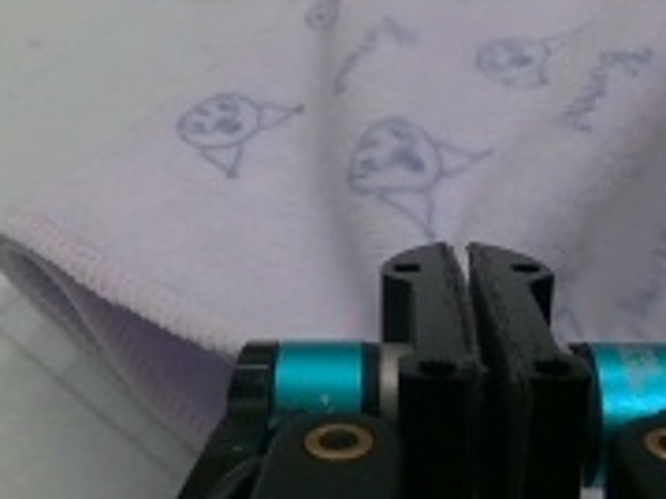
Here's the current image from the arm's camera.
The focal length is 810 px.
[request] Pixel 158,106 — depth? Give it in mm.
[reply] 236
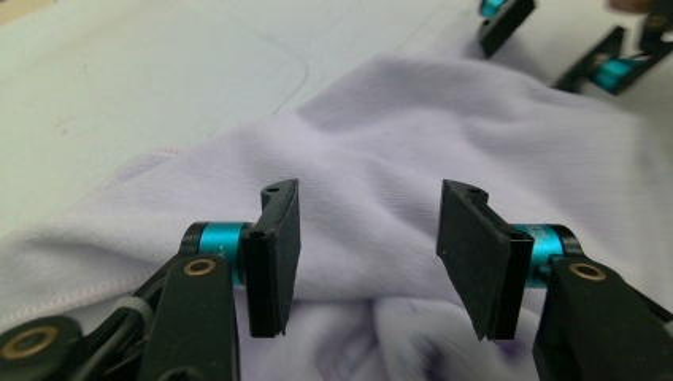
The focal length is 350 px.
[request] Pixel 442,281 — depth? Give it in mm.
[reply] 156
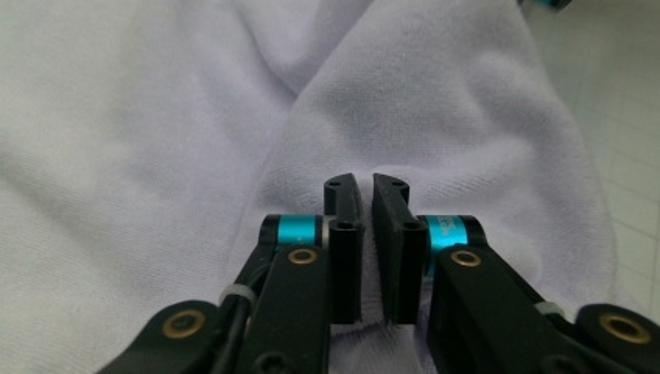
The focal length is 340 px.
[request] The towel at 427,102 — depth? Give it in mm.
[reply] 137
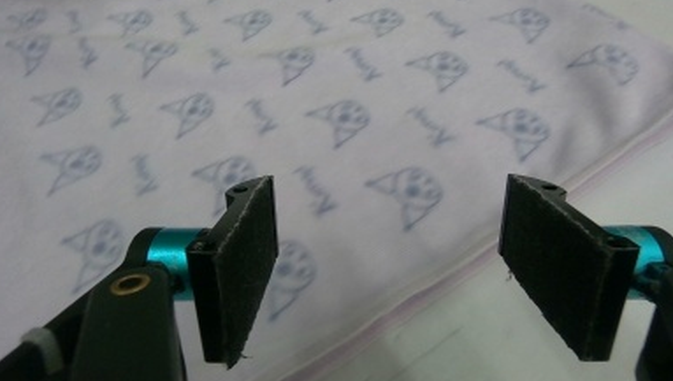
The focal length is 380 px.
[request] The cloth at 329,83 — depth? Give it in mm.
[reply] 206
